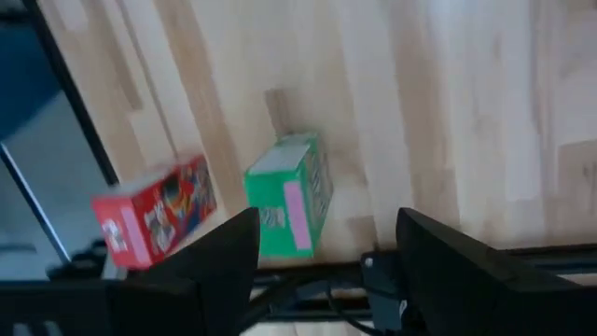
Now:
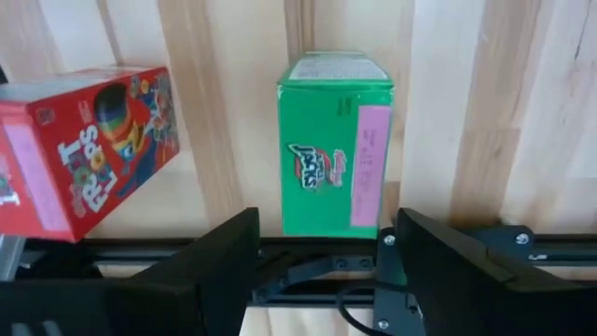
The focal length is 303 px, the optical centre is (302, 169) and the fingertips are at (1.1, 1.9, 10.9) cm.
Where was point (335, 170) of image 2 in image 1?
[280, 218]
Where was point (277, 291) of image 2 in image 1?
[289, 305]
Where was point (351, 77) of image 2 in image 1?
[277, 167]
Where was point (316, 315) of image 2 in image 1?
[332, 330]
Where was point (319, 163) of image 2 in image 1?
[270, 215]
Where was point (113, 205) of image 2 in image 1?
[173, 246]
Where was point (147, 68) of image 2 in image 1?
[191, 158]
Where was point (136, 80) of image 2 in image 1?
[184, 169]
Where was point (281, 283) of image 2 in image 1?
[291, 298]
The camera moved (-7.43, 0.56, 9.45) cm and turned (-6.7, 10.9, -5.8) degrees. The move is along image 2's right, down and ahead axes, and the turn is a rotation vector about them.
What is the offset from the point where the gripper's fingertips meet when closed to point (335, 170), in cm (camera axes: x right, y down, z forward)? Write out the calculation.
Match in image 1: (280, 218)
Lens distortion: small
Corrected for the turn = (280, 218) rotated by (6.7, -10.9, 5.8) degrees = (218, 178)
Shift in x = 218 − 335 = -117 px
Pixels from centre = 218 − 302 = -84 px
Depth = (focal length × move right − pixels from centre × move ahead) / shift = (303 × (-7.43) − (-84) × 9.45) / (-117) = (-2251.29 − (-793.8)) / (-117) = -1457.49 / (-117) = 12.5 cm
Right of the camera = (x − centre x) × depth / focal length = (335 − 302) × 12.5 / 303 = 1.4 cm
Down from the camera = (y − centre y) × depth / focal length = (170 − 169) × 12.5 / 303 = 0.0 cm
From the fingertips = (right, down, depth) − fingertips = (1.4, 0.0, 12.5) − (1.1, 1.9, 10.9) = (0.3, -1.9, 1.6) cm
Between the fingers? no
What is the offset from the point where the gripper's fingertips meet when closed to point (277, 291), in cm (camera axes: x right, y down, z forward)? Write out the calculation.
Match in image 1: (289, 305)
Lens distortion: small
Corrected for the turn = (289, 305) rotated by (6.7, -10.9, 5.8) degrees = (220, 263)
Shift in x = 220 − 277 = -57 px
Pixels from centre = 220 − 302 = -82 px
Depth = (focal length × move right − pixels from centre × move ahead) / shift = (303 × (-7.43) − (-82) × 9.45) / (-57) = (-2251.29 − (-774.9)) / (-57) = -1476.39 / (-57) = 25.9 cm
Right of the camera = (x − centre x) × depth / focal length = (277 − 302) × 25.9 / 303 = -2.1 cm
Down from the camera = (y − centre y) × depth / focal length = (291 − 169) × 25.9 / 303 = 10.4 cm
From the fingertips = (right, down, depth) − fingertips = (-2.1, 10.4, 25.9) − (1.1, 1.9, 10.9) = (-3.2, 8.5, 15.0) cm
Between the fingers? no
